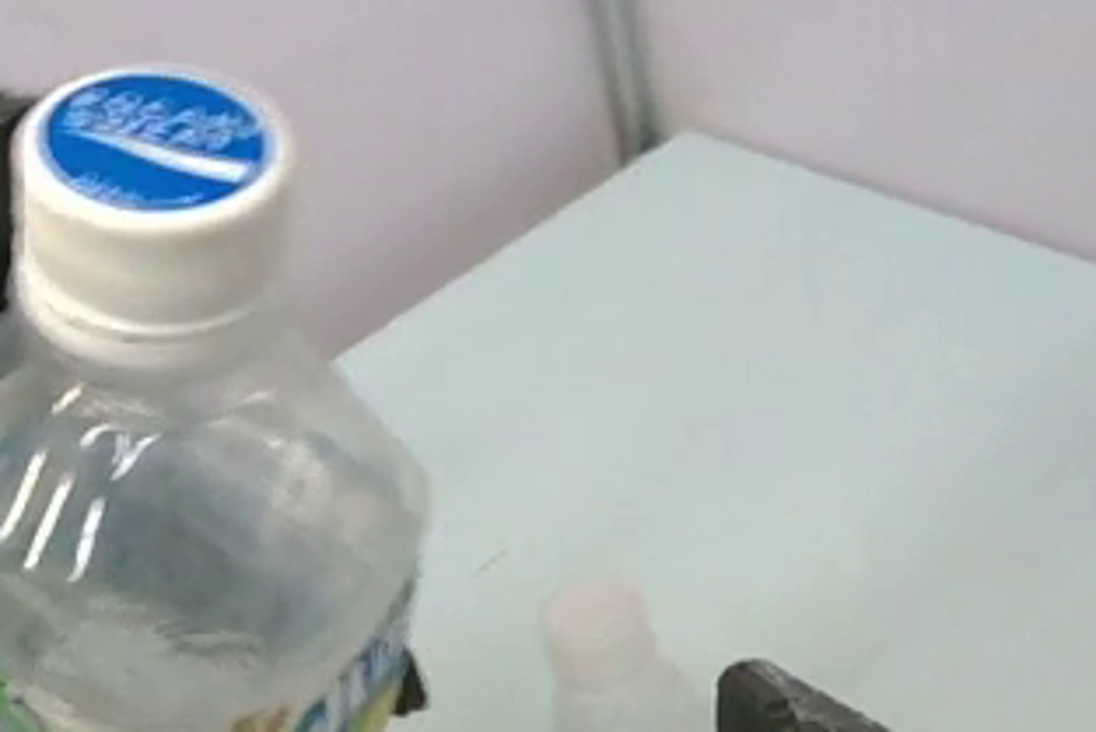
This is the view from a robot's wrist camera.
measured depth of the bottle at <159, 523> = 168 millimetres
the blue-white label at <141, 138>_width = 24 millimetres
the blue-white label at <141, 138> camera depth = 147 millimetres
